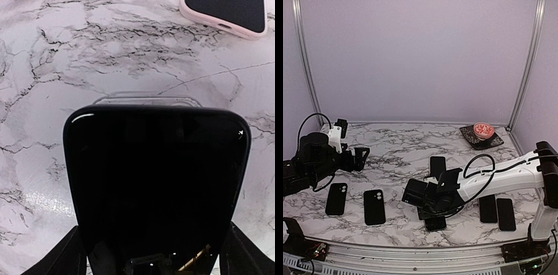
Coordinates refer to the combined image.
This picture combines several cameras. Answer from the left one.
Operator: What is the distance between the counter at (x=29, y=114) and pixel (x=53, y=251), measured point to point?
A: 7 cm
B: 10 cm
C: 5 cm
Robot: B: 10 cm
Operator: the depth at the counter at (x=29, y=114)?
A: 22 cm
B: 5 cm
C: 13 cm
D: 8 cm
Robot: C: 13 cm
Operator: Pixel (x=104, y=59) vs the black phone at (x=155, y=183): how much deeper into the scene is the first?
A: 4 cm
B: 5 cm
Robot: B: 5 cm
Operator: How far away from the viewer does pixel (x=249, y=8) sit?
A: 20 cm
B: 12 cm
Robot: B: 12 cm
Operator: How far does the camera sit from pixel (x=53, y=251)?
A: 14 cm
B: 3 cm
C: 7 cm
Robot: C: 7 cm
Operator: Distance between pixel (x=249, y=8) and pixel (x=194, y=8) please
A: 5 cm
B: 2 cm
Robot: A: 5 cm
Operator: Compute the depth of pixel (x=214, y=23) in camera coordinates.
A: 24 cm
B: 12 cm
Robot: B: 12 cm
